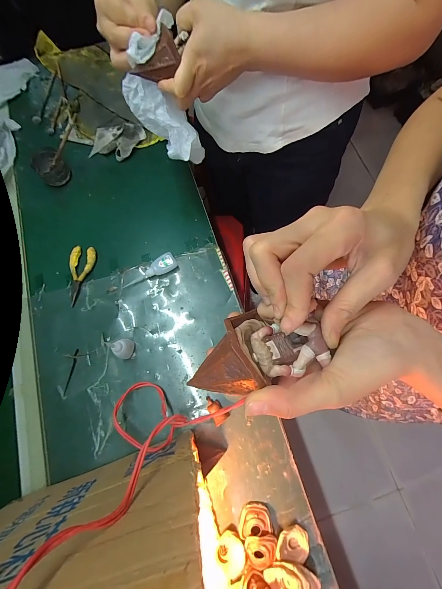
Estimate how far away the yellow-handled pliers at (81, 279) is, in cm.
52.8
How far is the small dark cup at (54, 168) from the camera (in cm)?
58.1
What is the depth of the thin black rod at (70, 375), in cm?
47.9
